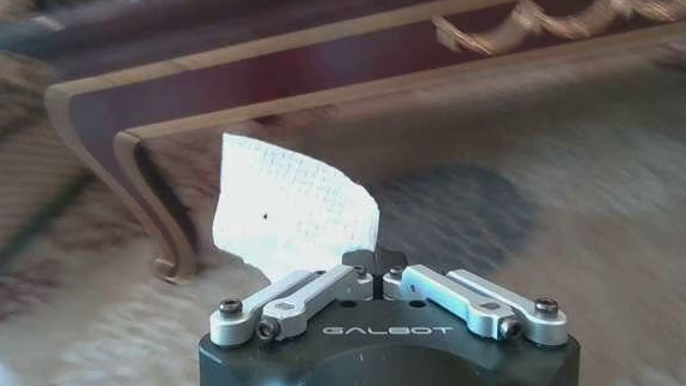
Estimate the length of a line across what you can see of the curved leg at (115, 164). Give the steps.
Real size ≈ 39.2 cm
Edges: (63, 90), (192, 273)
Size in pixels = √((192 - 63)² + (273 - 90)²) = 224 px
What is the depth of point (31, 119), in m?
1.181
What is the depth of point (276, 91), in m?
0.673
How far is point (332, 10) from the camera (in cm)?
60.4
